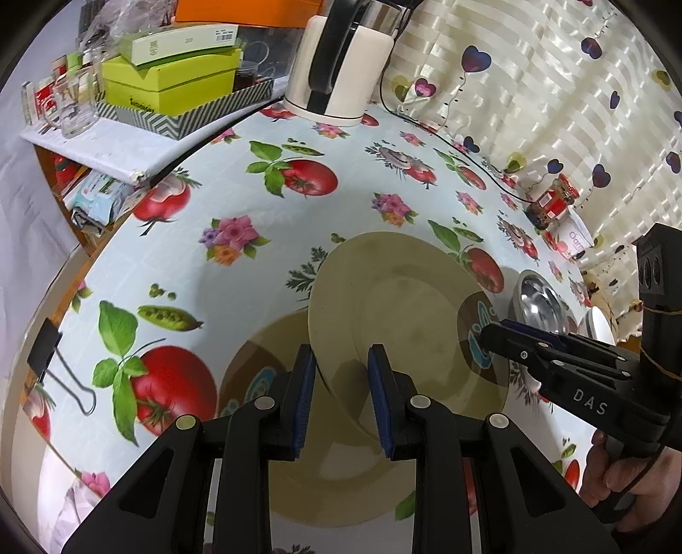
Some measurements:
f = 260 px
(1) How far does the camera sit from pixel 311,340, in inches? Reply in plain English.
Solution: Seen from the camera, pixel 311,340 lies at a depth of 4.5 in.
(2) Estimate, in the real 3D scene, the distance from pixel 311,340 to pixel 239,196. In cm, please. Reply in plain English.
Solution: Pixel 311,340 and pixel 239,196 are 18.4 cm apart.
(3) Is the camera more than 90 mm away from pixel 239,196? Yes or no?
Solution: yes
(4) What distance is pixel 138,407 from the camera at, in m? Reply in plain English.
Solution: Pixel 138,407 is at a depth of 0.125 m.
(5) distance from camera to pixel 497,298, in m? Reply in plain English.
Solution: Pixel 497,298 has a depth from the camera of 0.278 m.
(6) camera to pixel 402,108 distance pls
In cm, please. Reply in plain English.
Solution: The distance between the lens and pixel 402,108 is 48.8 cm.
